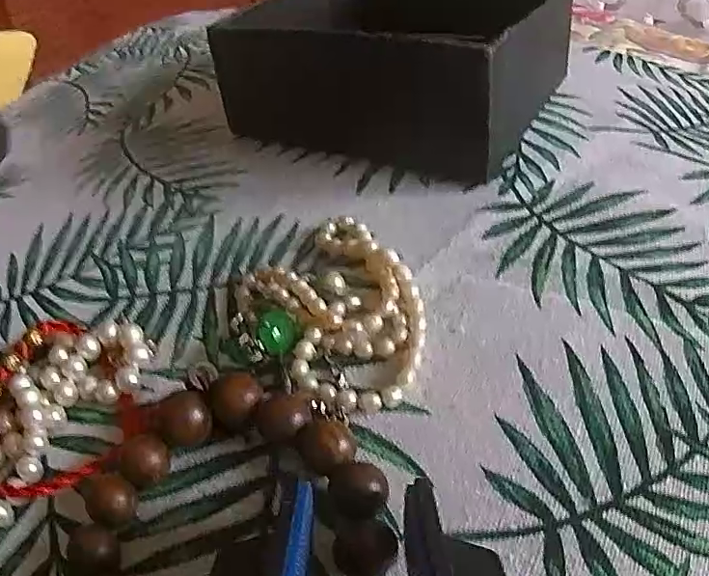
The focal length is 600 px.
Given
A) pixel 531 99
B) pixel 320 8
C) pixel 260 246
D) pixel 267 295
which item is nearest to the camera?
pixel 267 295

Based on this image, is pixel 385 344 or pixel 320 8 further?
pixel 320 8

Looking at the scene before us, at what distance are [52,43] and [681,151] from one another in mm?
1006

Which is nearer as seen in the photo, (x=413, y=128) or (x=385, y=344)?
(x=385, y=344)

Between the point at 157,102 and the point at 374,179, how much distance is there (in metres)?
0.167

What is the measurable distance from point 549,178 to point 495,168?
0.073 ft

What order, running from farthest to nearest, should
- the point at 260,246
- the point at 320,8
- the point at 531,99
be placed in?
the point at 320,8 > the point at 531,99 > the point at 260,246

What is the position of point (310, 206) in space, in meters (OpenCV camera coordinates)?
(-0.017, -0.030, 0.222)

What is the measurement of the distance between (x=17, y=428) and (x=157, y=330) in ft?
0.179

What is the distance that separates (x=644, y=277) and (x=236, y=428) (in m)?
0.132

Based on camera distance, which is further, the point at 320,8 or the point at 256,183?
the point at 320,8

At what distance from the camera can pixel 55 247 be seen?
225 mm

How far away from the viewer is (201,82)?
13.21 inches

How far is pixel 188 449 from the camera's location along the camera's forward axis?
0.146 meters

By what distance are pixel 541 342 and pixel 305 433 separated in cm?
7.2

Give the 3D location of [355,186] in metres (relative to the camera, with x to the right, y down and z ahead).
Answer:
(0.000, -0.039, 0.228)

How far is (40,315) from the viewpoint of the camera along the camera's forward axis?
19.5 centimetres

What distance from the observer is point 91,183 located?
10.27 inches

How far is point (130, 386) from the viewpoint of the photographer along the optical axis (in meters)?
0.157

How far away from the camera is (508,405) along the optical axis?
14.7 centimetres

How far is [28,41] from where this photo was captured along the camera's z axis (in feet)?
1.962

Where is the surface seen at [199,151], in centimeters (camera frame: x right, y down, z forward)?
(-7.2, -6.4, 26.6)

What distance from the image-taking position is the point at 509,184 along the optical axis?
219 mm
